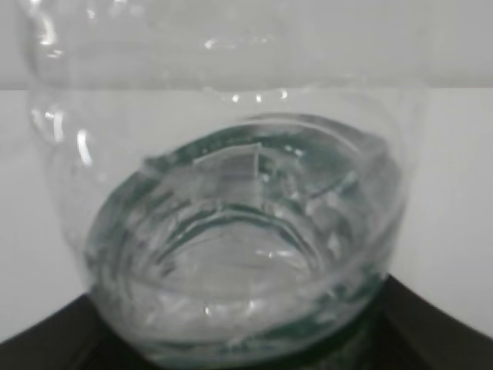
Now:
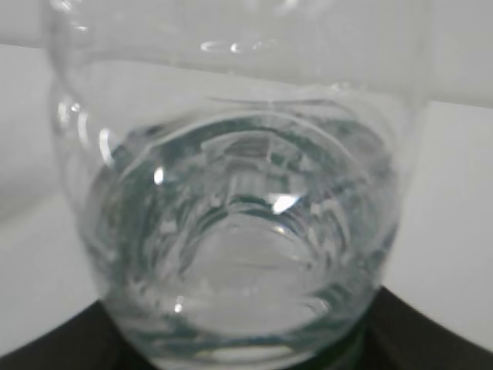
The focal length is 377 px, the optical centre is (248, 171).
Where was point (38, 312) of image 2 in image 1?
out of view
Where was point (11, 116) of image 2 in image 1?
out of view
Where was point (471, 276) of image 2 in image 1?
out of view
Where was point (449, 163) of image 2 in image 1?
out of view
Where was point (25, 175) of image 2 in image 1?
out of view
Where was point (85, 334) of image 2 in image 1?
on the gripper
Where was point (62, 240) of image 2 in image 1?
out of view
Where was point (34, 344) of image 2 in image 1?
on the gripper
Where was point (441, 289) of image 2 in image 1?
out of view
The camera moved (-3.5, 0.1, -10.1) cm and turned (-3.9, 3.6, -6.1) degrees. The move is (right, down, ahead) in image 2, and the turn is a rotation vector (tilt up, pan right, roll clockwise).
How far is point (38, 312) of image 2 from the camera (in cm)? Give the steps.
In image 1: out of view, so can't triangulate
Estimated depth ≈ 21.5 cm
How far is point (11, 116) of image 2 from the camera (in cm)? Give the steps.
In image 1: out of view, so can't triangulate
Estimated depth ≈ 41.5 cm
